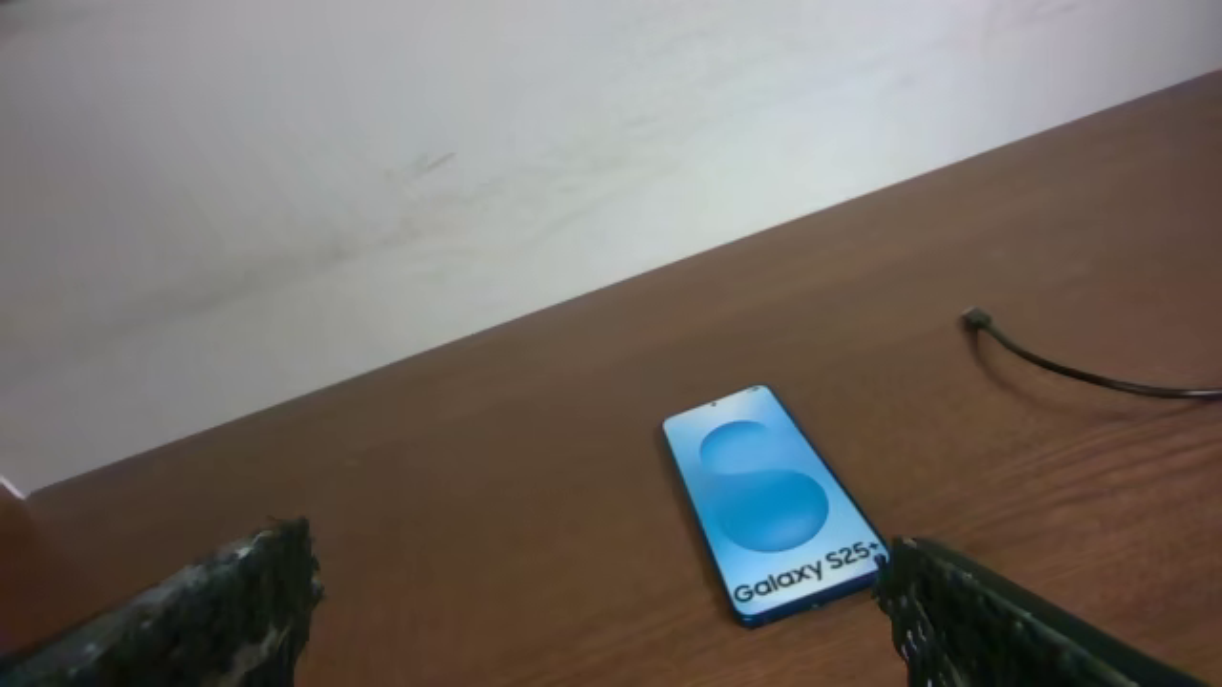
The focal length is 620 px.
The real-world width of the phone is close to 7.4 centimetres.
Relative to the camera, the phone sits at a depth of 29.7 centimetres.
